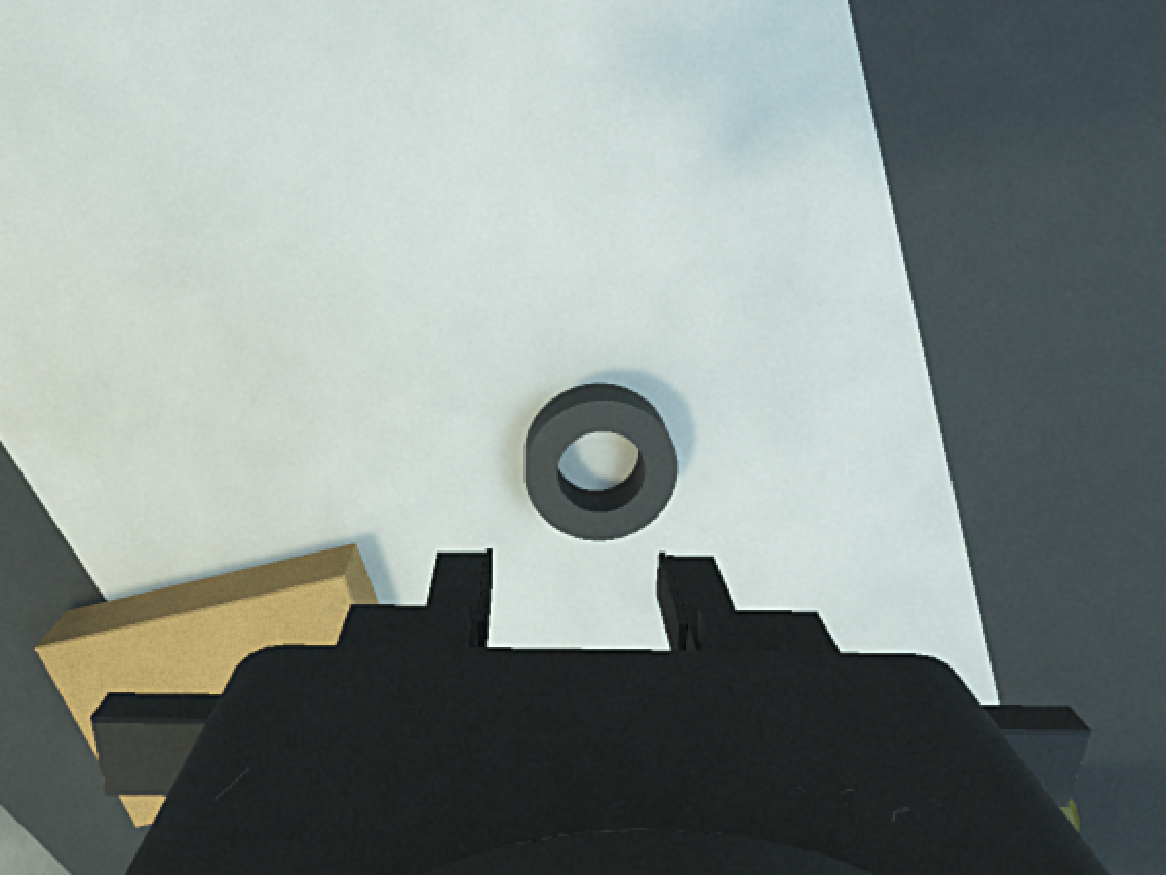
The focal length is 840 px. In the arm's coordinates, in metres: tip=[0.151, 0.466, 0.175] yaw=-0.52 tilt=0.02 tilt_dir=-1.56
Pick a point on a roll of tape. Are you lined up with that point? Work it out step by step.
Roll of tape: at (612, 502)
Spot straight below the gripper: (550, 345)
Offset right in the image ≈ 0.025 m
Offset up in the image ≈ -0.057 m
Image right, in the arm's axes = (cos(yaw), sin(yaw)) = (cos(-0.52), sin(-0.52)) = (0.868, -0.497)
Image up, in the arm's axes = (-sin(yaw), cos(yaw)) = (0.497, 0.868)
Move = offset right × image right + offset up × image up = 0.025 × (0.868, -0.497) + (-0.057) × (0.497, 0.868) = (-0.007, -0.062) m
Goal = tip + move = (0.151, 0.466) + (-0.007, -0.062) = (0.144, 0.404) m
Distance to move = √((-0.007)² + (-0.062)²) = 0.062 m
Lined up (within 0.02 m)? 0.062 ≥ 0.02, so no
